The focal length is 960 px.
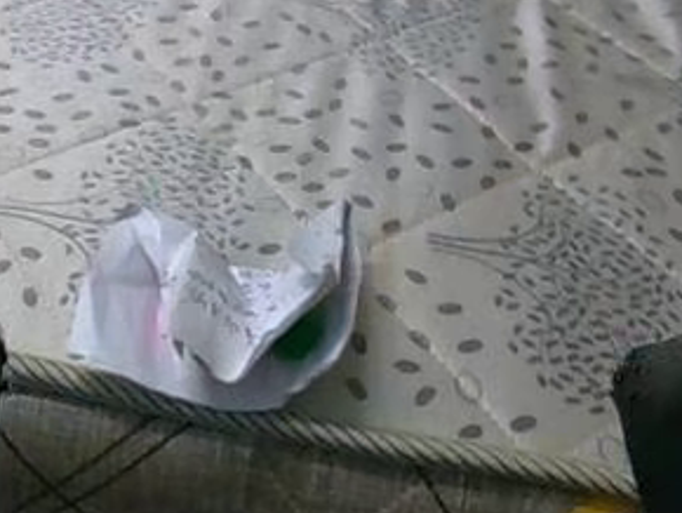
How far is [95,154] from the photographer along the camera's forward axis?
0.369 m

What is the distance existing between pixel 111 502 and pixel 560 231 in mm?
191

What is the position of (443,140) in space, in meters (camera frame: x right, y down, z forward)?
(0.040, -0.046, 0.396)

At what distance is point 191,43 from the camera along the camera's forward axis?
42.3 cm

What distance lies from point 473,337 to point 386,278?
1.46 inches

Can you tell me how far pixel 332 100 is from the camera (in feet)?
1.335

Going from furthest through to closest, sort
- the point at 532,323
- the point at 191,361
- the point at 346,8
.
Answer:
the point at 346,8 > the point at 532,323 > the point at 191,361

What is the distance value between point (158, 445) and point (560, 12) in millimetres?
294

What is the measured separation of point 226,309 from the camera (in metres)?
0.289

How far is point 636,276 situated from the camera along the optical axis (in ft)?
1.173

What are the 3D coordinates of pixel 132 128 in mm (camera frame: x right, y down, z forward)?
(-84, -51, 381)

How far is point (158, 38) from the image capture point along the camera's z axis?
422mm

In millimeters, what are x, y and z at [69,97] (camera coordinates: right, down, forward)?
(-112, -65, 390)

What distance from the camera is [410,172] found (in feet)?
1.251

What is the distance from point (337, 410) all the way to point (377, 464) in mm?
21

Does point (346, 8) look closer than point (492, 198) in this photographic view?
No

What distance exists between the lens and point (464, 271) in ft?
1.143

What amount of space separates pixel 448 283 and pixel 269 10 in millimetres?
174

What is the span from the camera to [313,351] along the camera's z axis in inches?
11.22

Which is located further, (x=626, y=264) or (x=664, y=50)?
(x=664, y=50)

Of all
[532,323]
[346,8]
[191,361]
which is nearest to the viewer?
[191,361]

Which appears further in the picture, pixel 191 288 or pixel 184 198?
pixel 184 198

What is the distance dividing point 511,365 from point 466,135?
0.379 feet
